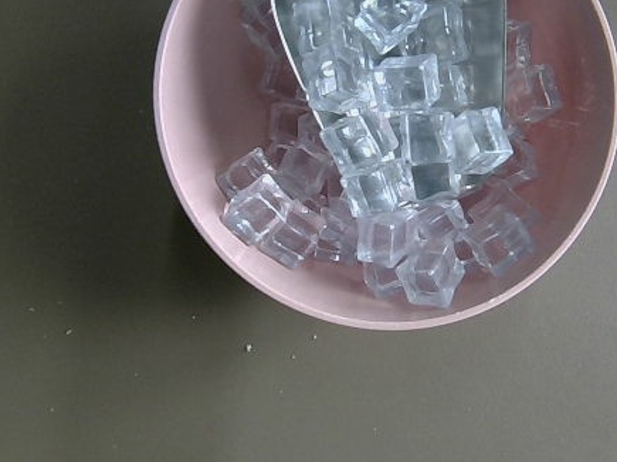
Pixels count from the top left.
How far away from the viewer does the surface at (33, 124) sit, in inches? 14.8 inches
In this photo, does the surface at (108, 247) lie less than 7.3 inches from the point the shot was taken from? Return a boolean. false
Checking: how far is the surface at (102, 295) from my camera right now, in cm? 37.5 centimetres
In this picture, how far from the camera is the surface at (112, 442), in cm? 37.5 centimetres
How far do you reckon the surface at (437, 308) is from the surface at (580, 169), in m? 0.092 metres
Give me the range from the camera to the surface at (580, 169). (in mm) 290 millimetres
